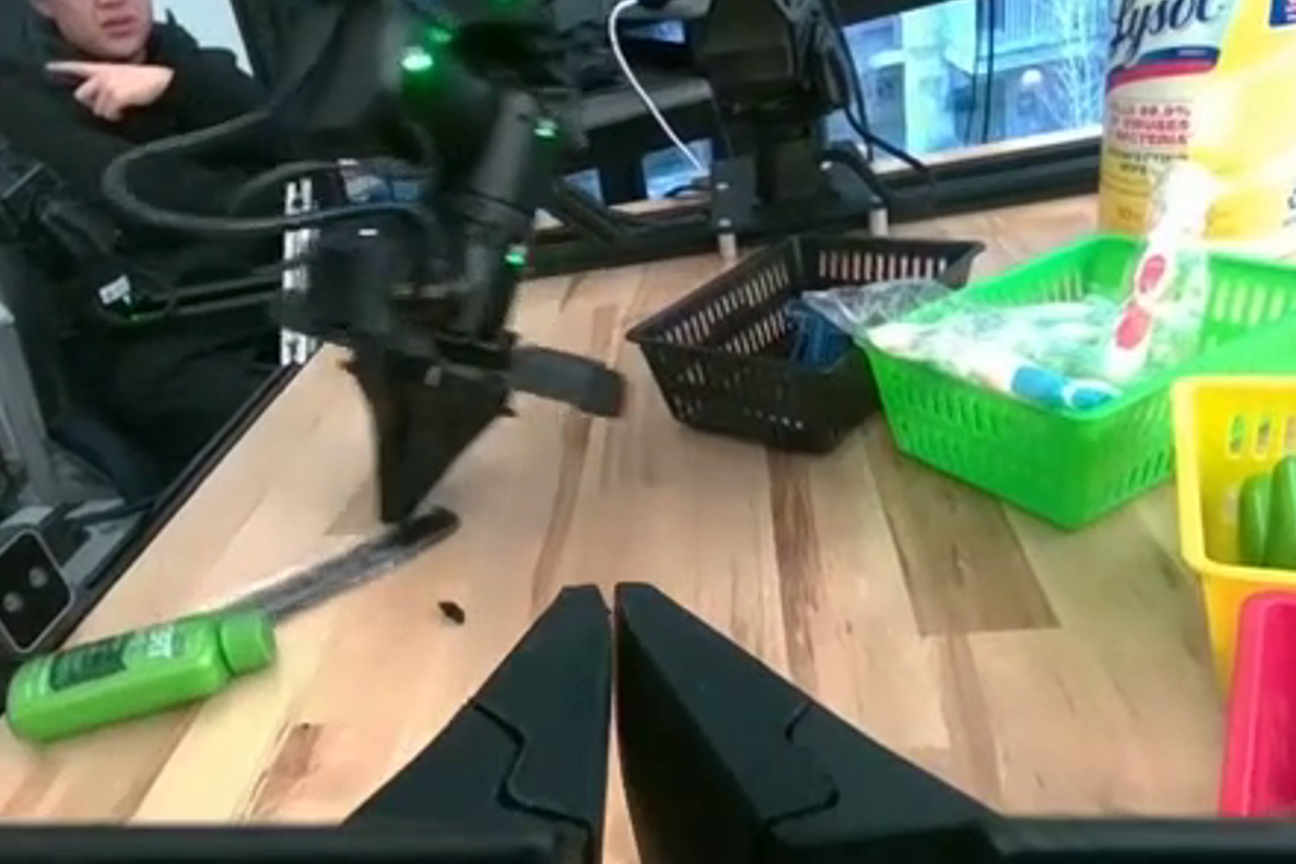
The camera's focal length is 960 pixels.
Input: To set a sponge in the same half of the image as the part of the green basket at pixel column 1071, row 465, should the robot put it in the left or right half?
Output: Right
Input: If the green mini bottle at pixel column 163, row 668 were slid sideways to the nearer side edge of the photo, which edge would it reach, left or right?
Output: Left
